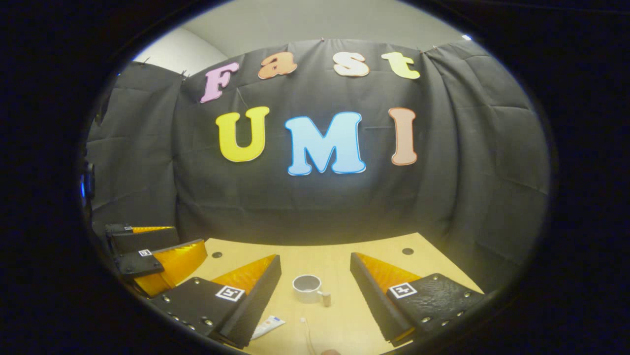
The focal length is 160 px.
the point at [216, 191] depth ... 29.5 inches
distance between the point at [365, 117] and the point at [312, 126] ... 9.3 inches
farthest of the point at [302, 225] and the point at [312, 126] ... The point at [302, 225]
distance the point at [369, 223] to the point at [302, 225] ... 11.9 inches
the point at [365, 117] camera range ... 23.5 inches
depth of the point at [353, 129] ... 23.8 inches
